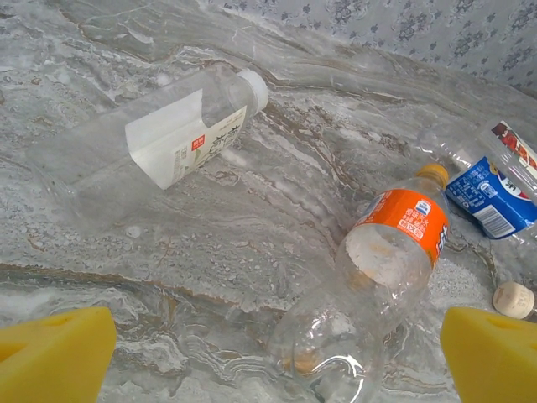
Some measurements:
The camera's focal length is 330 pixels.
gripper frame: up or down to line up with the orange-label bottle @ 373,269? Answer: down
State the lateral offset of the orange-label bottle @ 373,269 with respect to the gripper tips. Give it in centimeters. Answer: 6.7 cm right
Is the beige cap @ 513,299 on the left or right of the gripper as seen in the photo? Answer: right
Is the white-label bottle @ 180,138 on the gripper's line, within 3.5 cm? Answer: no
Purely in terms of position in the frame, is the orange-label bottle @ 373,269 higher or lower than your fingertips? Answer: higher
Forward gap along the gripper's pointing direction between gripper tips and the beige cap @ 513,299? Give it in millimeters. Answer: ~166 mm
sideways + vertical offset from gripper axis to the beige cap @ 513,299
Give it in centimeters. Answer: 21.9 cm right, 13.8 cm down
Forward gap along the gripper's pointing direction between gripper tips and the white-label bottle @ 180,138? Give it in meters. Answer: ~0.155 m
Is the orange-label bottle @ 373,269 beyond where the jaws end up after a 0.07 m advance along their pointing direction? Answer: yes
